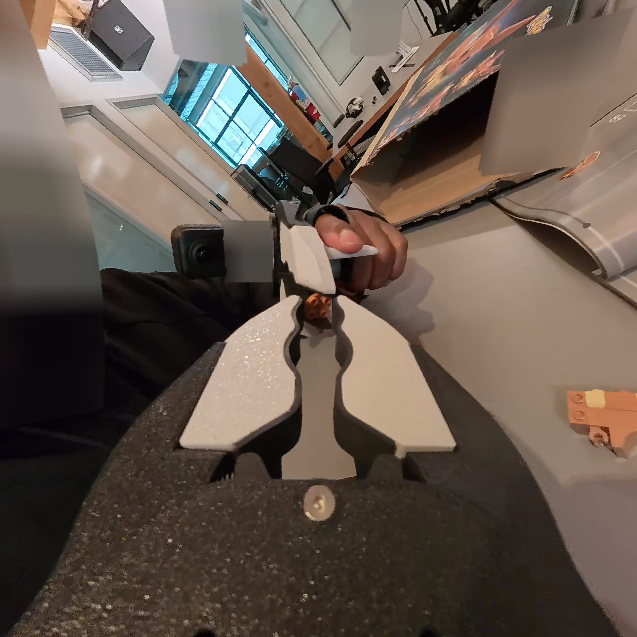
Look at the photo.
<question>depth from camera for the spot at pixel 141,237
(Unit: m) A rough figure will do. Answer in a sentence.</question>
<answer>The estimated depth of the spot at pixel 141,237 from the camera is 2.27 m.</answer>
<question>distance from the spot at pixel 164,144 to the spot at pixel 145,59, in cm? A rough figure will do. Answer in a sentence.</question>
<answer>distance from the spot at pixel 164,144 to the spot at pixel 145,59 is roughly 129 cm</answer>
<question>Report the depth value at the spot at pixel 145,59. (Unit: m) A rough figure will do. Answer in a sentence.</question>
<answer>Looking through the camera, the spot at pixel 145,59 is about 3.31 m away.</answer>
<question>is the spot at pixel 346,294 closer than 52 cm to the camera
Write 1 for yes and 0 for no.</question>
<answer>1</answer>
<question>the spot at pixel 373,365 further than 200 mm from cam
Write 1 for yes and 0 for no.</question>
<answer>0</answer>
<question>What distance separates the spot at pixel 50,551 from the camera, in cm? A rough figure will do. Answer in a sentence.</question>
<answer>Along the camera's viewing axis, the spot at pixel 50,551 is 18 cm out.</answer>
